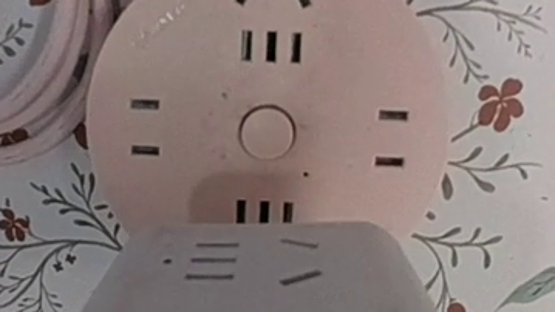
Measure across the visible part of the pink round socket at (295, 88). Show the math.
Physical size ≈ 9.4 cm
Edges: (92, 84), (443, 92)
Apparent size = √((443 − 92)² + (92 − 84)²) = 351 px
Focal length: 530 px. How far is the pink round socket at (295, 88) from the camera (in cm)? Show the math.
Distance from the camera = focal length × physical size ÷ apparent size = 530 × 9.4 ÷ 351 = 14.2 cm
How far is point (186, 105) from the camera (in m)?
0.137
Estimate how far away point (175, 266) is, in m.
0.084
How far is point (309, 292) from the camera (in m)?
0.075
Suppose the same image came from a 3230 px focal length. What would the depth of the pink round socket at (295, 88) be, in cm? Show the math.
Distance from the camera = focal length × physical size ÷ apparent size = 3230 × 9.4 ÷ 351 = 86.5 cm
